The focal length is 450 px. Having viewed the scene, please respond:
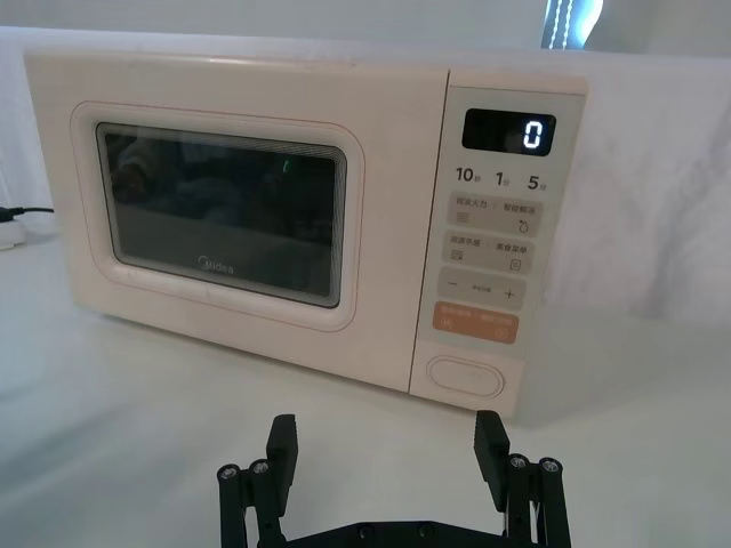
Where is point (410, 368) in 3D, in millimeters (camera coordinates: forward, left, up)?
(351, -36, -71)

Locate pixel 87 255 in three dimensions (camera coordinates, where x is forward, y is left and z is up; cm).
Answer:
(42.1, 26.2, 2.1)

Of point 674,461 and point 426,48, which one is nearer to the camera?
point 674,461

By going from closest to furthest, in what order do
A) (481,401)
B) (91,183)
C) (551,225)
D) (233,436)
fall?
(551,225)
(233,436)
(481,401)
(91,183)

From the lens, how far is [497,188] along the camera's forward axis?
28.4 centimetres

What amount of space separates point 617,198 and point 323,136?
0.452m

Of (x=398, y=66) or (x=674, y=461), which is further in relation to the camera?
(x=674, y=461)

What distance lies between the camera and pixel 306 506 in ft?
0.889

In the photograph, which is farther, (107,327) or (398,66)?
(107,327)

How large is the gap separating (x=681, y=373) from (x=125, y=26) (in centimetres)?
94.1

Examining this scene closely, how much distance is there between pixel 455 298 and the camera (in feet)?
1.043

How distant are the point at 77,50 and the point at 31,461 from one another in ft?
0.981

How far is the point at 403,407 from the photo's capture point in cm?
36.3

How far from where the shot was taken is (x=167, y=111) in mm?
337

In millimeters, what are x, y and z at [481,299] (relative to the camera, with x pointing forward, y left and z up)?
(312, -81, -16)

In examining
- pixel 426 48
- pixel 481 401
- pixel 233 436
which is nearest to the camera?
pixel 233 436

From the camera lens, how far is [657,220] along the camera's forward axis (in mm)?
580

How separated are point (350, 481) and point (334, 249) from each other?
0.532 ft

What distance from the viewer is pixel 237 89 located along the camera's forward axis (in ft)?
1.028

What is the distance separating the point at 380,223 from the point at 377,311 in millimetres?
68

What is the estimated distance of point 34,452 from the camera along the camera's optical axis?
0.293 m

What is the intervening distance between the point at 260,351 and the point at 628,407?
12.72 inches

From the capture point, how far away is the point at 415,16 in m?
0.636
